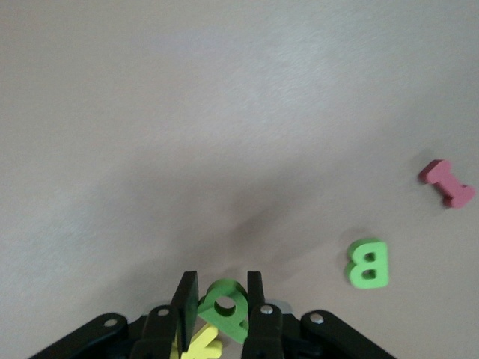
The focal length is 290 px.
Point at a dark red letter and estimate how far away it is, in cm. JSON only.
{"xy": [447, 183], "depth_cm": 17.7}
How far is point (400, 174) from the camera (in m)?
0.184
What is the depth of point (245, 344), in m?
0.090
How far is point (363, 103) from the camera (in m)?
0.178
